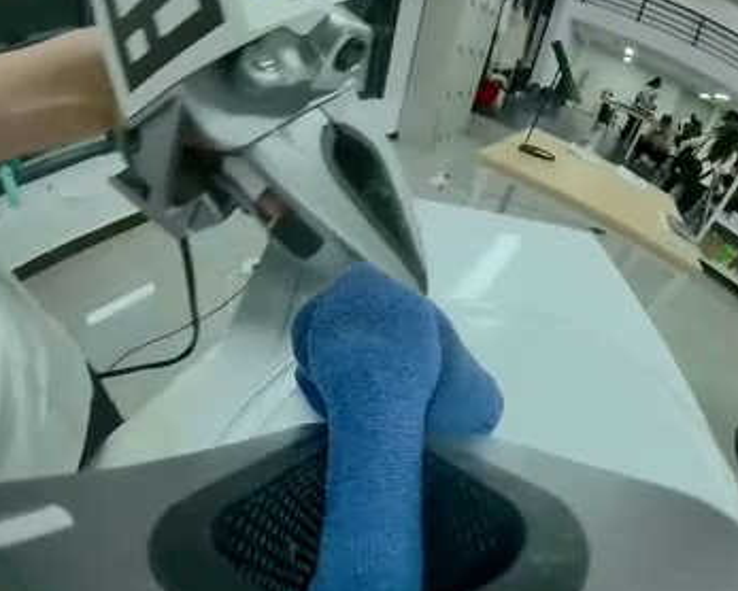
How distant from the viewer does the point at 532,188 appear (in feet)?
3.70

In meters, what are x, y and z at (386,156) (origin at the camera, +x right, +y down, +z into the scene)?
(0.008, -0.071, 0.153)

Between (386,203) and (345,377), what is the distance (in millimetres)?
91

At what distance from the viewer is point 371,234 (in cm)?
13.1

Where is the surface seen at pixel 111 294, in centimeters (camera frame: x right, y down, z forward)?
(-126.4, 1.7, 134.1)

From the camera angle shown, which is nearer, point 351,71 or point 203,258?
point 351,71

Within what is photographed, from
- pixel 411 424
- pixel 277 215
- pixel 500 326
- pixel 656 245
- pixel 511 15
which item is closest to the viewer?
pixel 411 424

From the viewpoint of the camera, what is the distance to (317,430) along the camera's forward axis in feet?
0.32

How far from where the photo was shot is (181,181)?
119 millimetres

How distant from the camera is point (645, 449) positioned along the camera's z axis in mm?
135

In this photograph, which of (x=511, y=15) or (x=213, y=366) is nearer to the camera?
(x=213, y=366)

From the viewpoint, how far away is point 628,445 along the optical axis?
13.8cm

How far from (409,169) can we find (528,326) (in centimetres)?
268.0

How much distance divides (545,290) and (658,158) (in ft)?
17.44

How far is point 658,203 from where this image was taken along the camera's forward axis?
1.18 meters

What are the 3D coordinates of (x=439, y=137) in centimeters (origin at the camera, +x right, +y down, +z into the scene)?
(69.9, -158.3, 291.2)

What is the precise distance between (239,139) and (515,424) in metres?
0.17

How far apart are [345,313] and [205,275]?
1622 mm

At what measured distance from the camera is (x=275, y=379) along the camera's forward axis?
143mm

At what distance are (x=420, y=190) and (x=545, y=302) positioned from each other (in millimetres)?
2352

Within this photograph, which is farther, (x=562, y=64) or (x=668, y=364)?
(x=562, y=64)

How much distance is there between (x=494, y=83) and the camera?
3296 mm

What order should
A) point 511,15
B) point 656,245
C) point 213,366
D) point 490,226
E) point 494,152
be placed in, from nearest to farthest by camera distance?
point 213,366, point 490,226, point 656,245, point 494,152, point 511,15
